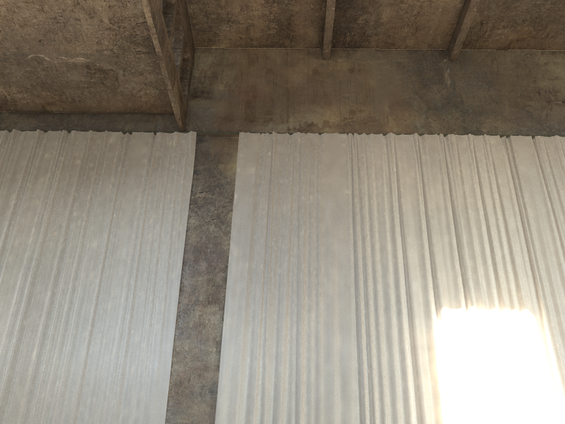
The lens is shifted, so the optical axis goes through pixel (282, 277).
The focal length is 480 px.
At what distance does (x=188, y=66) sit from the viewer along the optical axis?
11.9 meters

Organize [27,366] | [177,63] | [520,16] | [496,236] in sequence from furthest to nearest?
[520,16] > [177,63] > [496,236] > [27,366]

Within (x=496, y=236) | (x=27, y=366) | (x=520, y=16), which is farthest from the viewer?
(x=520, y=16)

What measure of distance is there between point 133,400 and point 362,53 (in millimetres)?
9895

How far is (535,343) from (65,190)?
10031 mm

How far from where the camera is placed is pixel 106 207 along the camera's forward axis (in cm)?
1033

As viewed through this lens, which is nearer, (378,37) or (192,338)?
(192,338)

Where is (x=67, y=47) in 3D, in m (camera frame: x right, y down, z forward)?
(-4.40, -4.69, 9.90)

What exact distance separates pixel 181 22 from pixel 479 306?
8964 millimetres

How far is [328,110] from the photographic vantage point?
38.0 feet

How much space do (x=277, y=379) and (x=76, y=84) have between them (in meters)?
7.87

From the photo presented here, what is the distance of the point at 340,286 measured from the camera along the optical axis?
9.56 meters

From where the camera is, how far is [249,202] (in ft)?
33.9

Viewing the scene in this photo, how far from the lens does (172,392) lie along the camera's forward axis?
8901 millimetres

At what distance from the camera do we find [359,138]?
36.3ft

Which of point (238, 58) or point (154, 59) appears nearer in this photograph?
point (154, 59)

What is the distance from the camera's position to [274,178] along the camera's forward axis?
10.6 m

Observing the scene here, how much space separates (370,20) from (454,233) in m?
5.71

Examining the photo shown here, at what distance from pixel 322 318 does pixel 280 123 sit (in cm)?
499

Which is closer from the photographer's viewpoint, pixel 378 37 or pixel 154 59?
pixel 154 59

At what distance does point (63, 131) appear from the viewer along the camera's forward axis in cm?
1113

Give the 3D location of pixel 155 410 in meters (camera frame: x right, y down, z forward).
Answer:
(-2.25, 2.36, 8.61)

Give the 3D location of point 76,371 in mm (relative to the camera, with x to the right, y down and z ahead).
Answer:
(-3785, 1724, 8931)
